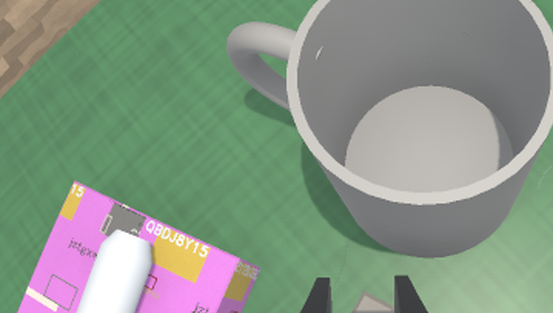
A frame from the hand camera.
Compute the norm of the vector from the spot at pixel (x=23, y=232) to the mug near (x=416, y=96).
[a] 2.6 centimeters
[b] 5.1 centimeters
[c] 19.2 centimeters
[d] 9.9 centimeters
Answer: c
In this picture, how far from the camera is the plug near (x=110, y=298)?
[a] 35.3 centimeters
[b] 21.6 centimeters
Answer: b
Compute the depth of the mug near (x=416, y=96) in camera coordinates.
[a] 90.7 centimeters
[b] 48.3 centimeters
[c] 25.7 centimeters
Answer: c
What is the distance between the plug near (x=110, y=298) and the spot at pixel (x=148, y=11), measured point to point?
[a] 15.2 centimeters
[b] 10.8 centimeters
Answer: a
